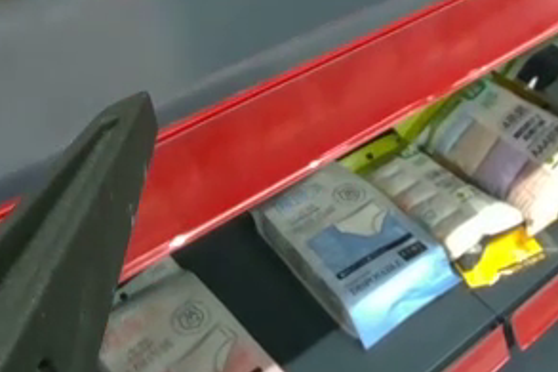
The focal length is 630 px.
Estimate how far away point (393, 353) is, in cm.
60.1
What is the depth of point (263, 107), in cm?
23.6
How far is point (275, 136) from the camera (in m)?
0.24
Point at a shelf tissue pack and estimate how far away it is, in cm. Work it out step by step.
Position in the image: (362, 256)
Endpoints: (308, 289), (399, 210)
Size in pixels = √((399 - 308)² + (289 - 210)²) = 121 px
Real size ≈ 12.7 cm
Distance = focal length × real size / size in pixels = 630 × 12.7 / 121 = 66.1 cm
